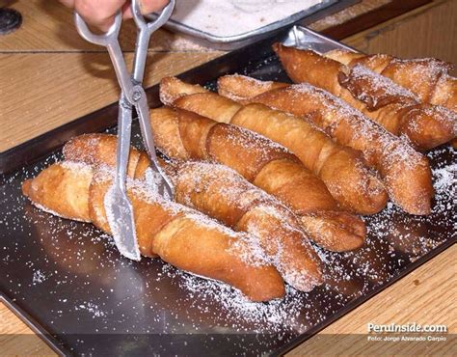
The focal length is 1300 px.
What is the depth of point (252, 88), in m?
1.03
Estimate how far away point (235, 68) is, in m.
1.09
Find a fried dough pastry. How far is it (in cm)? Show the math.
Position in the image: (159, 228)
Edges: (38, 176), (282, 284)
Apparent size = √((282 − 38)² + (284 − 176)²) = 267 px
True size ≈ 18.0 cm
Depth = focal length × true size ÷ apparent size = 1300 × 18.0 ÷ 267 = 87.6 cm
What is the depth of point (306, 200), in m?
0.89
